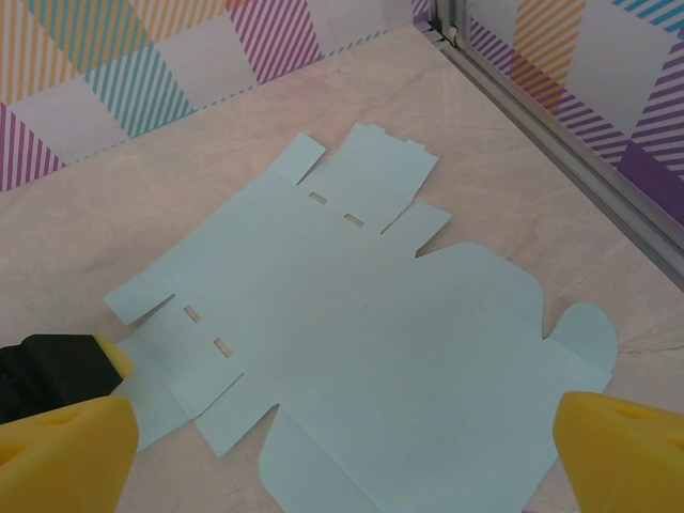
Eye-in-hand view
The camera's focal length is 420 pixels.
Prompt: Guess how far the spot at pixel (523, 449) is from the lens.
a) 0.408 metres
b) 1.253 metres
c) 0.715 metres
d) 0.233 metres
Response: d)

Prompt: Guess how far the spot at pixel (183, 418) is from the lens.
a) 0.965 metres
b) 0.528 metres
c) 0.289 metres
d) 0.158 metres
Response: c)

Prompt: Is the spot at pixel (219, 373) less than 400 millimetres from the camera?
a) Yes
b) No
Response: a)

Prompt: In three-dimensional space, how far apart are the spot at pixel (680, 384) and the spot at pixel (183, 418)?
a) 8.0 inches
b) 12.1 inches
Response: b)

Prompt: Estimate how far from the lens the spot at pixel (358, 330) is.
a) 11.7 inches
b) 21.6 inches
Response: a)

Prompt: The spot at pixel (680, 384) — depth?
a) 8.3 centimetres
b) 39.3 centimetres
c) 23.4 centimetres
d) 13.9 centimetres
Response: c)

